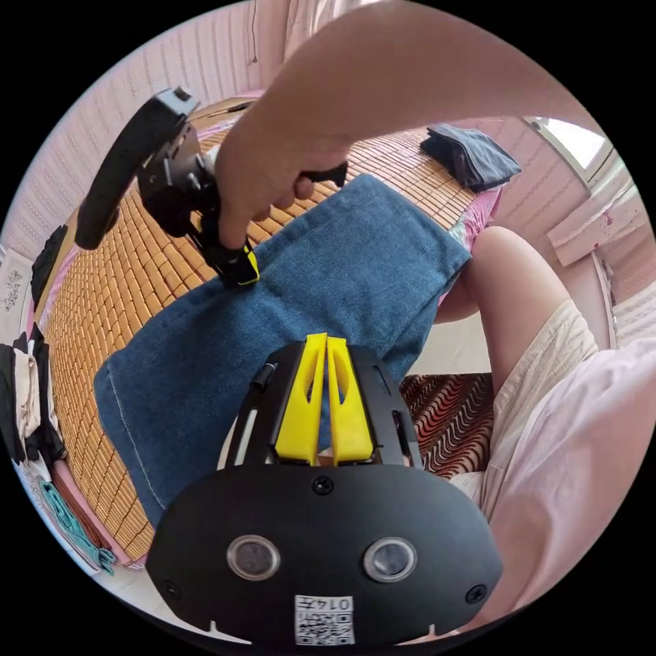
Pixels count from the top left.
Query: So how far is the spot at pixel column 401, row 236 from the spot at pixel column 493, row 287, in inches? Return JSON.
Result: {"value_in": 8.3}
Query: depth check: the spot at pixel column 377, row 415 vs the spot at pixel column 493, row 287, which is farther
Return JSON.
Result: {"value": "spot at pixel column 493, row 287"}
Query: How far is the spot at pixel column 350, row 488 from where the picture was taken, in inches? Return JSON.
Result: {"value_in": 1.8}
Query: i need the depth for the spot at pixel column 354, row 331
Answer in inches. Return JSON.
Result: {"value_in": 8.9}
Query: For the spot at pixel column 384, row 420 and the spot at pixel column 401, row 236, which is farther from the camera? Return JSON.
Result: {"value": "spot at pixel column 401, row 236"}
